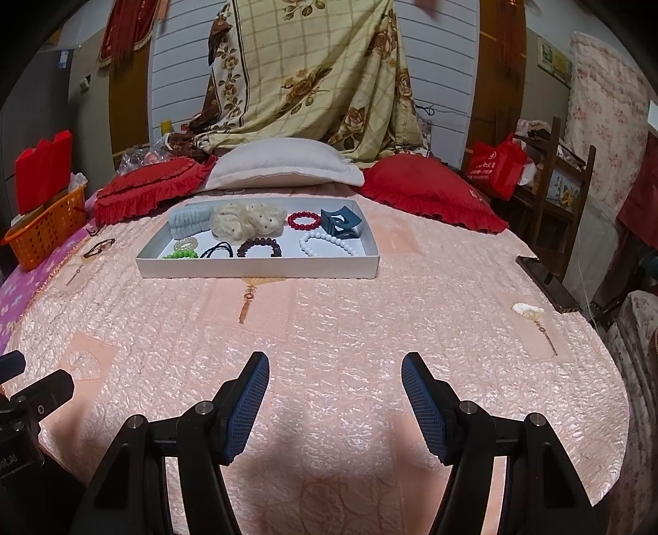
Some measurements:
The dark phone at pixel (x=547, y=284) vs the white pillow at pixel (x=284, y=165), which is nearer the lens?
the dark phone
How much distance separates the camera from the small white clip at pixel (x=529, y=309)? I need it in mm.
299 mm
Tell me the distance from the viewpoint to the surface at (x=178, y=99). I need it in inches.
34.3 in
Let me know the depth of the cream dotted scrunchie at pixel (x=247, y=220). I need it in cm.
37.5 cm
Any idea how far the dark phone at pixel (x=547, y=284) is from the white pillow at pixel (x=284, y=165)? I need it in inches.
23.9 in
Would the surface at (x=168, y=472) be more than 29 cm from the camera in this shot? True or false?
false
